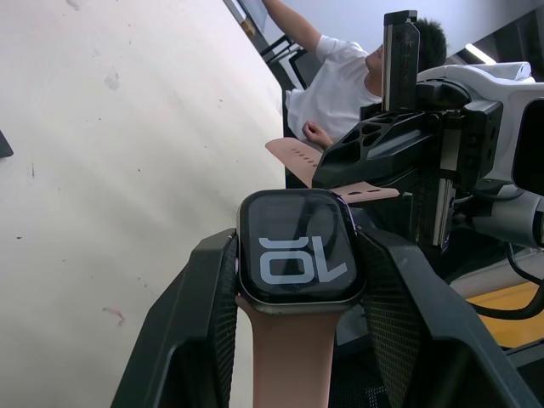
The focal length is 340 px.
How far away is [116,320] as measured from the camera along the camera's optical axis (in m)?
0.14

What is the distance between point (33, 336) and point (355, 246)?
0.11 m

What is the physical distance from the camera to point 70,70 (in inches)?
7.13

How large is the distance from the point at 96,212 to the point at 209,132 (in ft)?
0.50

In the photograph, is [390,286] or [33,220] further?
[33,220]

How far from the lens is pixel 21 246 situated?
0.394 feet

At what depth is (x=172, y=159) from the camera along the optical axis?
0.23m

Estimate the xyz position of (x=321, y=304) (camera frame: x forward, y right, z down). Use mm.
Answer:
(81, 13, 24)

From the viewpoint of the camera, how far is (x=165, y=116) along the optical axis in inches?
9.48

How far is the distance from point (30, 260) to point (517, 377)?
14.4 centimetres

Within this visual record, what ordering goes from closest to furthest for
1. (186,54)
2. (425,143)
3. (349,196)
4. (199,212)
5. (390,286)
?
1. (390,286)
2. (349,196)
3. (425,143)
4. (199,212)
5. (186,54)

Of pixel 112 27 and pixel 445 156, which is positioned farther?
pixel 112 27

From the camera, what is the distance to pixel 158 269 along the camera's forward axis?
0.17 meters

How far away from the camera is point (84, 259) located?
0.454ft

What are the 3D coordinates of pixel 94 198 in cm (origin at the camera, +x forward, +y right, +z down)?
(15.7, -8.2, -0.3)

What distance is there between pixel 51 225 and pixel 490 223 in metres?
0.34

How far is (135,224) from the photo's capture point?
0.560ft
